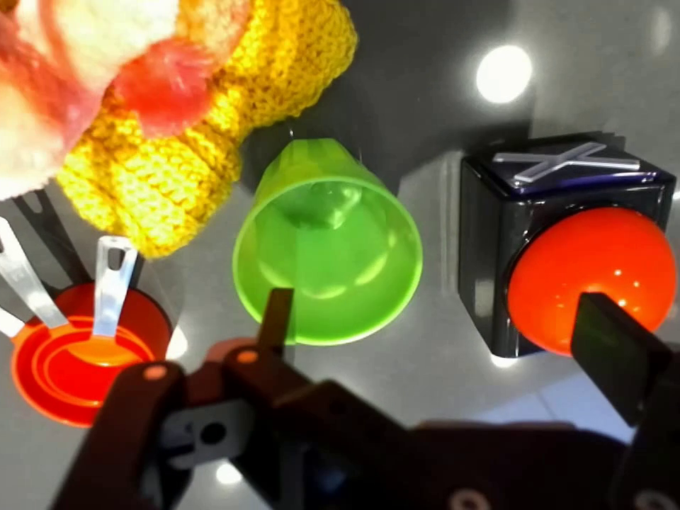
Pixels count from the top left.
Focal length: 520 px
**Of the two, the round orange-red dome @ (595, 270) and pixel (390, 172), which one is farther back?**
pixel (390, 172)

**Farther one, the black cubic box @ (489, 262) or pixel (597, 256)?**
black cubic box @ (489, 262)

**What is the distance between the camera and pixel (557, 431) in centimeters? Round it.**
10

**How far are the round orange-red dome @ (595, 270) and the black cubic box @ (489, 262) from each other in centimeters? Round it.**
6

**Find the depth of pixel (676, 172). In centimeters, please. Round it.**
35

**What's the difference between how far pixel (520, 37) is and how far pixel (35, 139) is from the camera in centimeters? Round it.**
12

